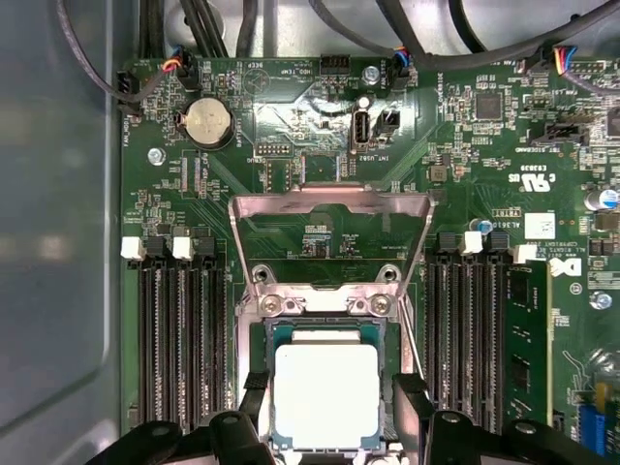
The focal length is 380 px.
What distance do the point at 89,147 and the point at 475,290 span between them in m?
0.169

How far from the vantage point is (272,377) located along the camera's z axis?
159 mm

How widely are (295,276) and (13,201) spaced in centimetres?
10.3

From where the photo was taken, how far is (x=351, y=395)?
0.513ft

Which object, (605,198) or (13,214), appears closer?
(13,214)

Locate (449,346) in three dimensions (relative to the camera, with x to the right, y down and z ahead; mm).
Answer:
(60, 47, 165)

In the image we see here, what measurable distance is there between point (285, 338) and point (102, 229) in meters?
0.090

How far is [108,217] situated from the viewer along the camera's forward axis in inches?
6.40

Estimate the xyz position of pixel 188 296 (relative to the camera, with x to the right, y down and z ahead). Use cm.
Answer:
(-5.2, 2.6, 16.5)

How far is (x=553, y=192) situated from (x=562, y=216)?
0.037 feet

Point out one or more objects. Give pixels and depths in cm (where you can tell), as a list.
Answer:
- cpu cover (330, 201)
- green memory stick (528, 339): 14.5 cm
- coin battery (205, 121): 16.3 cm

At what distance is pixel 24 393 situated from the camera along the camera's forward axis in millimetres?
116

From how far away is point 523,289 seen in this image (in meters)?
0.148

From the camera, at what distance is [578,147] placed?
6.59 inches

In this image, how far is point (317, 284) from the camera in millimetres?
167

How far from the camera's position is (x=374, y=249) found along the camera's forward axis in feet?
0.550

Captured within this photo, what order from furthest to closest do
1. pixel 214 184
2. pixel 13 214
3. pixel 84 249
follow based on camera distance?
pixel 214 184 → pixel 84 249 → pixel 13 214

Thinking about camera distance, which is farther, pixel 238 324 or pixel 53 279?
pixel 238 324
